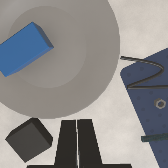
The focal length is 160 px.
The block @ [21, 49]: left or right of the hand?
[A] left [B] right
A
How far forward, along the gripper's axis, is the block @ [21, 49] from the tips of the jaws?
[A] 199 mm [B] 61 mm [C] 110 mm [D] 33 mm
C
